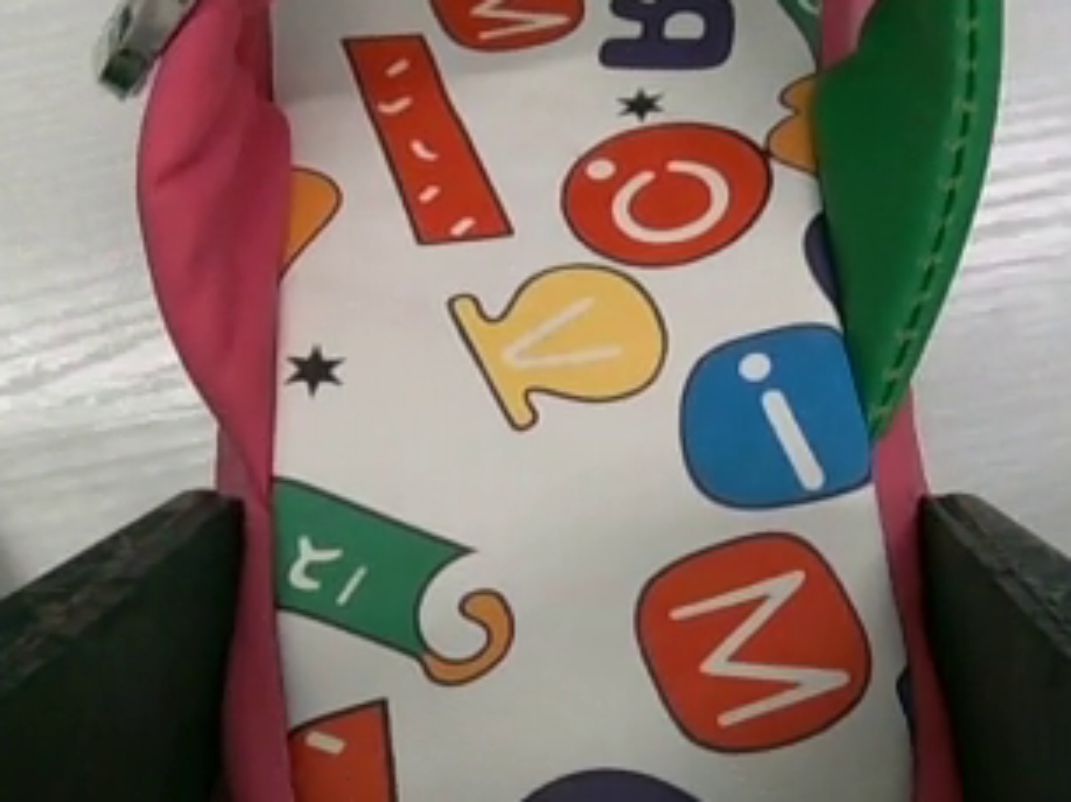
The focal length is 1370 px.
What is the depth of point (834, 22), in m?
0.154
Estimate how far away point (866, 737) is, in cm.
12.8
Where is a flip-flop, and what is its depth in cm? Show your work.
Position in the image: (561, 211)
Opposite edges: (187, 362), (915, 362)
Size in pixels = 915 − 187 = 728 px
Physical size ≈ 7.1 cm
Distance from the camera = focal length × physical size ÷ size in pixels = 1370 × 7.1 ÷ 728 = 13.4 cm
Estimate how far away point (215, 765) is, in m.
0.135
